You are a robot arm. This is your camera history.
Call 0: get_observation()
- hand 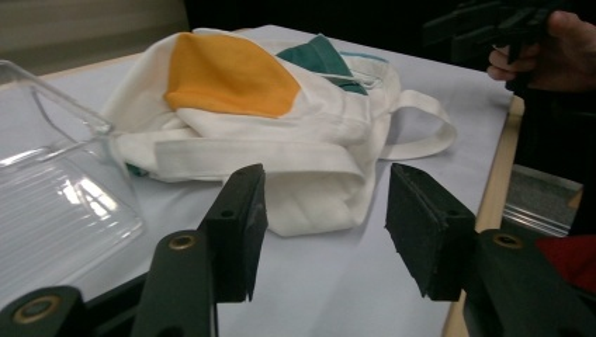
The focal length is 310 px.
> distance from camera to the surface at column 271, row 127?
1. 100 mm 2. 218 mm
2.
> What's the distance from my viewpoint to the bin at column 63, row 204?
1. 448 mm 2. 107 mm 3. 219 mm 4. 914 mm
3.
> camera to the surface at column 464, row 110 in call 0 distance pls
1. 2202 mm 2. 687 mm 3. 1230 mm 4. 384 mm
4.
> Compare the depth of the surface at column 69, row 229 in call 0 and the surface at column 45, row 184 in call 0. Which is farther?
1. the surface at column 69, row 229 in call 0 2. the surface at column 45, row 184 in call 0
2.
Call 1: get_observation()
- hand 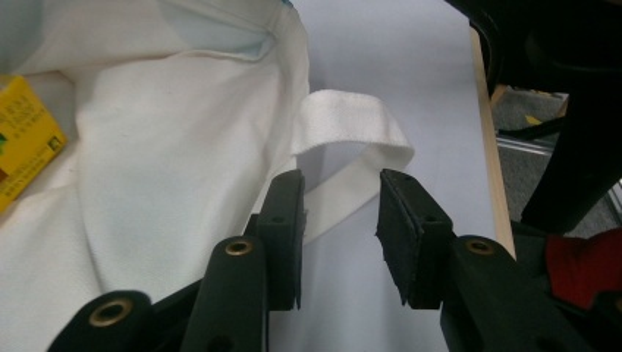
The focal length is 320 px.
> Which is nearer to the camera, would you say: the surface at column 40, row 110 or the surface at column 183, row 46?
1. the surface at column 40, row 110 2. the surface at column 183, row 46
1.
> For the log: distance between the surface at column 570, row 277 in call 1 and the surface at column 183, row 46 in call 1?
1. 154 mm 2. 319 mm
2.
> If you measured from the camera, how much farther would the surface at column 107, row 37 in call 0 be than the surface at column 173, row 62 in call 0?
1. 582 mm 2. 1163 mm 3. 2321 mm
2.
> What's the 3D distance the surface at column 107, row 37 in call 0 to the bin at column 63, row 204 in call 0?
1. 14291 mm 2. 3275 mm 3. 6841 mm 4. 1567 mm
4.
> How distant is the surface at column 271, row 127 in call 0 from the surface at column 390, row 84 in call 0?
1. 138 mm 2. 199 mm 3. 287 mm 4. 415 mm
2.
